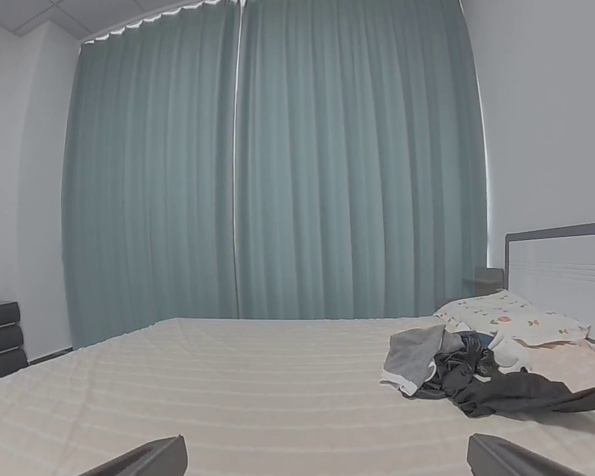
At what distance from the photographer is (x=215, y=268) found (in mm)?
2109

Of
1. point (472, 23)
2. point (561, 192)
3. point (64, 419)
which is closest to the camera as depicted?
point (64, 419)

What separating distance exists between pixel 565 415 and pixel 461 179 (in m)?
1.76

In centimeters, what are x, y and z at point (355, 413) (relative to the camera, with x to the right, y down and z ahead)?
(12.0, 37.0, 57.7)

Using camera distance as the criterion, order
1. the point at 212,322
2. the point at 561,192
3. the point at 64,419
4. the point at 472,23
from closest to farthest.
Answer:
the point at 64,419 < the point at 561,192 < the point at 212,322 < the point at 472,23

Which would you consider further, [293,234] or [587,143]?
[293,234]

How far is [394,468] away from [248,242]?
1810mm

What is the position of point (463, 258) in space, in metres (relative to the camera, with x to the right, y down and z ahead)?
(1.101, 0.108, 1.884)

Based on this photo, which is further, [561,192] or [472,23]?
[472,23]

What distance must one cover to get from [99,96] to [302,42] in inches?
68.95

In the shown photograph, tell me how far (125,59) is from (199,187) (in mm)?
1455

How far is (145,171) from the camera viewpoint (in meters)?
2.25

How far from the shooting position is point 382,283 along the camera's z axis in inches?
76.28

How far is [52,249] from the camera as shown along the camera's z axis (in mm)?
2239

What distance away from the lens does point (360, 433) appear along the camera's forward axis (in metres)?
0.50

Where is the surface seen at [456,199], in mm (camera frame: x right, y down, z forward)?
(1045, -283, 1910)

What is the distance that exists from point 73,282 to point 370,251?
2.43m

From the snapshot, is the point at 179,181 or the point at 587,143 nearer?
the point at 587,143

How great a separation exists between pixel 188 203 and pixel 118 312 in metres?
1.04

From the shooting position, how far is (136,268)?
222.2 centimetres

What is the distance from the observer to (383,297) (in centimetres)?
193.0

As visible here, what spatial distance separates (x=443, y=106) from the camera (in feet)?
6.38

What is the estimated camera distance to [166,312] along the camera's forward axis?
2.17m
